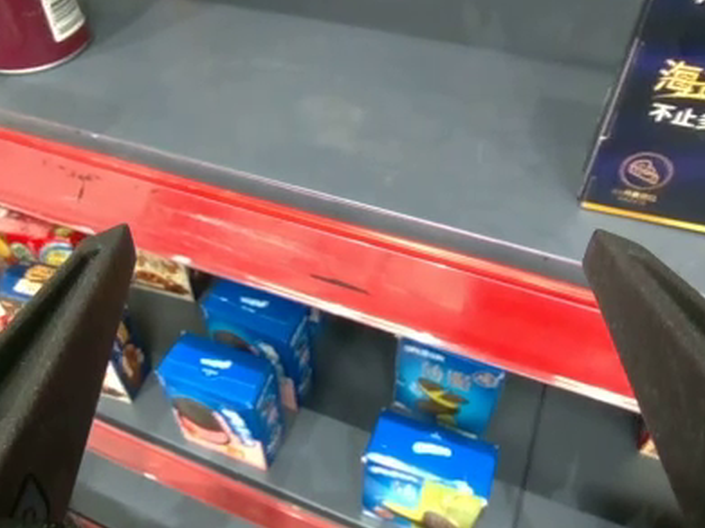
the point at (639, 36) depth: 19.6 centimeters
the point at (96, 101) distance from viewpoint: 30.0 centimeters
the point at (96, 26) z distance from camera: 35.4 centimeters
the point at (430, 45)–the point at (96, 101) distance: 18.4 centimeters
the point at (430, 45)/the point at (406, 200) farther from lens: the point at (430, 45)
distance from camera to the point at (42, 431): 7.8 centimeters
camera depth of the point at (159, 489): 63.3 centimeters
